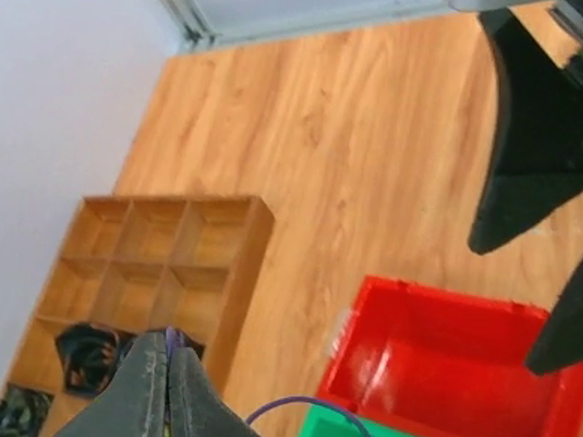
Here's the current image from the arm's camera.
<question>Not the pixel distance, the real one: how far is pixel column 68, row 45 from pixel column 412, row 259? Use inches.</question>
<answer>19.5 inches</answer>
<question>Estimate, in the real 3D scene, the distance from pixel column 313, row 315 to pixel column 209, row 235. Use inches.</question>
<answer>6.7 inches</answer>
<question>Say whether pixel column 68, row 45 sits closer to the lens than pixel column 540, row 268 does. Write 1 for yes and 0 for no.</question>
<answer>0</answer>
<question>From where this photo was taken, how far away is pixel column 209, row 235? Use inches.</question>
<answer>29.8 inches</answer>
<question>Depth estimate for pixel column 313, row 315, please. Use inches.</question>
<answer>26.0 inches</answer>
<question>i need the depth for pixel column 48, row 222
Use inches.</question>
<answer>30.4 inches</answer>
